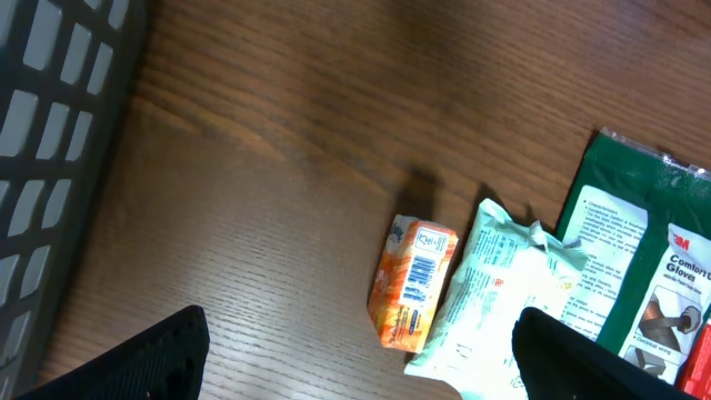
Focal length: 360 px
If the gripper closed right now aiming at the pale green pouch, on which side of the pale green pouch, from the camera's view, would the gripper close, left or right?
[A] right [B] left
B

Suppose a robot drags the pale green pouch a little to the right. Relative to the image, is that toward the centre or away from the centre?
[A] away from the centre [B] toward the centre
A

